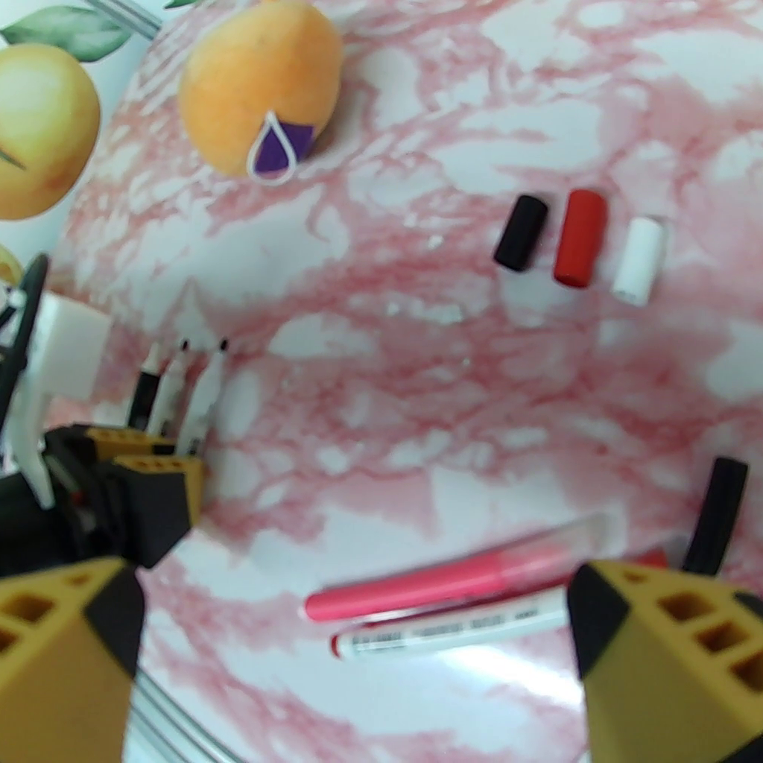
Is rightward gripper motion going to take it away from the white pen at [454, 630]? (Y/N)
N
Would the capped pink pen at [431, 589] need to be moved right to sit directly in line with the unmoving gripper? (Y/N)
N
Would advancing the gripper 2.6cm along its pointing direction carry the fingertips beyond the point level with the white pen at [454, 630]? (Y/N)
N
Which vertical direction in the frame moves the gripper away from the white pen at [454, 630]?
up
